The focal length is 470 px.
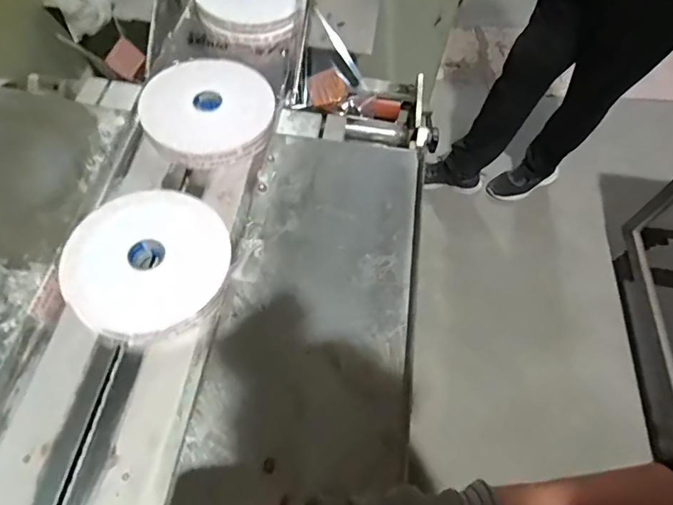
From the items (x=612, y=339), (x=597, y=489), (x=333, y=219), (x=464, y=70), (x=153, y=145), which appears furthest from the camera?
(x=464, y=70)

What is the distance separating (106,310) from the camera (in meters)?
0.518

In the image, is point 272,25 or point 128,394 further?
point 272,25

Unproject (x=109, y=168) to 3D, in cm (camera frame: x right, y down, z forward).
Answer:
(-29.8, -11.0, 62.2)

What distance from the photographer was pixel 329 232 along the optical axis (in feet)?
1.884

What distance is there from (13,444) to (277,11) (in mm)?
707

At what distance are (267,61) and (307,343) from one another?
50.8cm

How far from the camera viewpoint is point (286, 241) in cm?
56.5

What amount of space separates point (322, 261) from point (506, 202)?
121.8cm

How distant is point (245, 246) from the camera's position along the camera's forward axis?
56.5 centimetres

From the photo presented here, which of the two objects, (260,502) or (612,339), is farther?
(612,339)

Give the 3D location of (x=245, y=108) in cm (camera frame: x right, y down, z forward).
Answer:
(-13.0, -20.5, 67.3)

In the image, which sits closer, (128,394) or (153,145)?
(128,394)

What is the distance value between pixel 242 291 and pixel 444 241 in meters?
1.163

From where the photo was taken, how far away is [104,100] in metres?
0.729

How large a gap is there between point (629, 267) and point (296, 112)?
127.2cm

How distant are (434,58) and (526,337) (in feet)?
2.896

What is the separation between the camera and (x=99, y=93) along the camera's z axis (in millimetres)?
726

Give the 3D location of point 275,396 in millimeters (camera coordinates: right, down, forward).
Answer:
(-62, 148, 482)

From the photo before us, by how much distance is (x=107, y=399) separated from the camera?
502 millimetres

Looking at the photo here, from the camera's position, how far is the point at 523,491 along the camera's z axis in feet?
1.016

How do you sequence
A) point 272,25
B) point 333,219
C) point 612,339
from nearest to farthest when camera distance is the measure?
1. point 333,219
2. point 272,25
3. point 612,339

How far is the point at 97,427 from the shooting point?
0.489 meters
